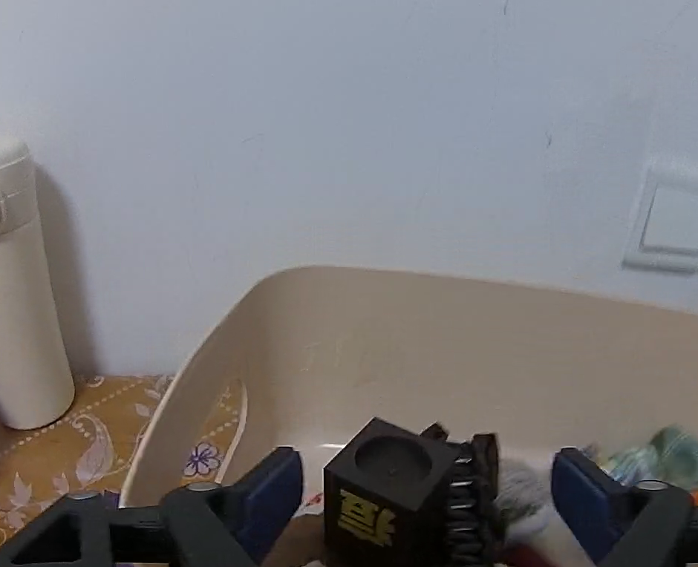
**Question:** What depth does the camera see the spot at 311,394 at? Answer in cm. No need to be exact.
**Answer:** Maybe 30 cm.

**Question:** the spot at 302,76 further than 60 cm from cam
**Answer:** no

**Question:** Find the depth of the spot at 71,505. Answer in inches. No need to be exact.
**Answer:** It's roughly 3 in from the lens.

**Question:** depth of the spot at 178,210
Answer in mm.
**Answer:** It's about 343 mm away.

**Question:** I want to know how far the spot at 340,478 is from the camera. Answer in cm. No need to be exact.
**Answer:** It's 16 cm away.

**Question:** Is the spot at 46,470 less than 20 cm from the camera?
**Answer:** no

